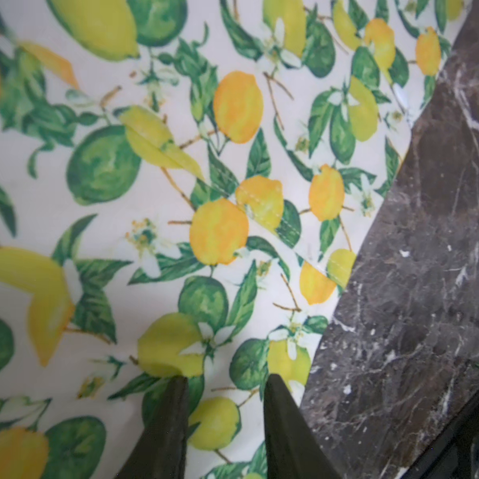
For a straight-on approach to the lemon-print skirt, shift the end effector 31 millimeters to the left and 69 millimeters up.
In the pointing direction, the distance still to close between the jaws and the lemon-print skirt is 17 millimeters.
